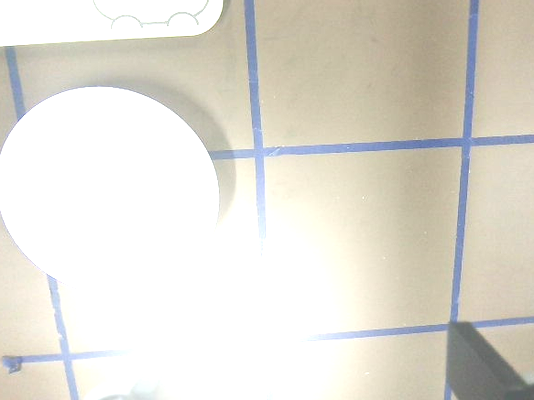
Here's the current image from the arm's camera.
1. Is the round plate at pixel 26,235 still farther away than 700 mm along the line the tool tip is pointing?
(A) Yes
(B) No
B
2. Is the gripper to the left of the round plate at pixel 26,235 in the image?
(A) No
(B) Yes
A
